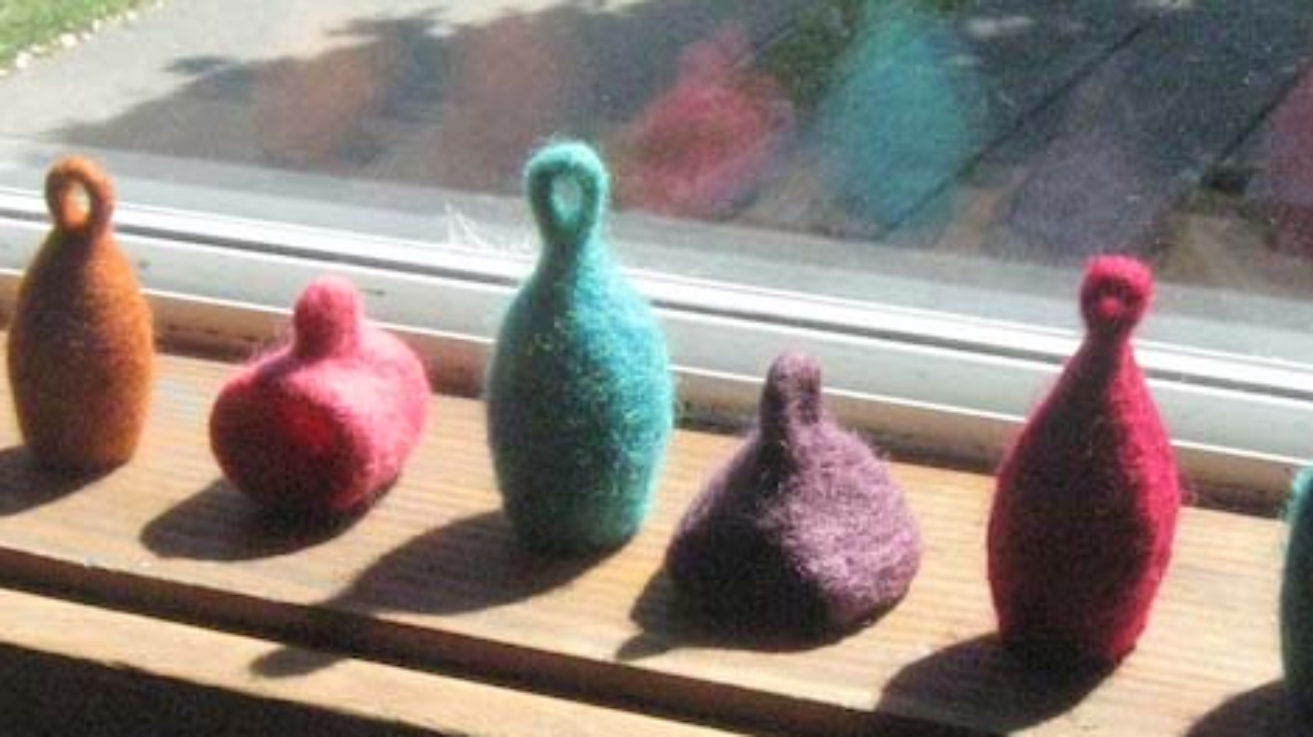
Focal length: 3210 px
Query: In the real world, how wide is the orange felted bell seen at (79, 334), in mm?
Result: 34 mm
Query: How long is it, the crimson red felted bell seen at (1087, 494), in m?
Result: 0.087 m
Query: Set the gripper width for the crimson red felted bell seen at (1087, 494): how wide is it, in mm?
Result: 39 mm
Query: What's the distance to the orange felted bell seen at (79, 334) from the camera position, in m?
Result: 0.772 m
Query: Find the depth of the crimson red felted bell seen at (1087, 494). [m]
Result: 0.681 m
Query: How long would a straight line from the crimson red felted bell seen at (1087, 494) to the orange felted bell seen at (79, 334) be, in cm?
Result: 25.8 cm
